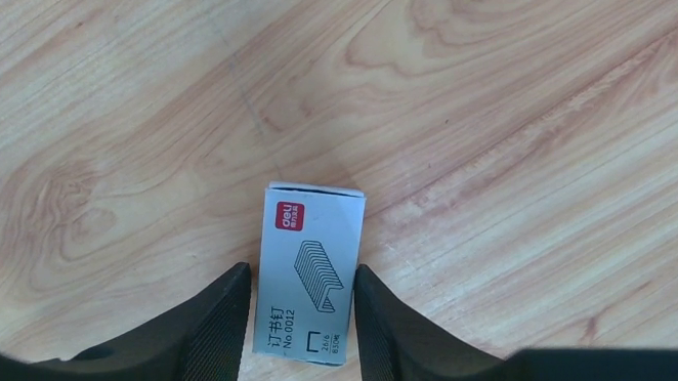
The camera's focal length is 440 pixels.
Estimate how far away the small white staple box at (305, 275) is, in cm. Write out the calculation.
Physical size ~ 5.6 cm
Opposite edges: (295, 360), (317, 185)
Apparent size = sqrt((317 - 295)**2 + (360 - 185)**2) = 176 px
Depth = focal length * physical size / apparent size = 440 * 5.6 / 176 = 14.0 cm
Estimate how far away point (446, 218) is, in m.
0.152
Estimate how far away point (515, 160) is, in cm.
14.8
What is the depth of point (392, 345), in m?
0.080
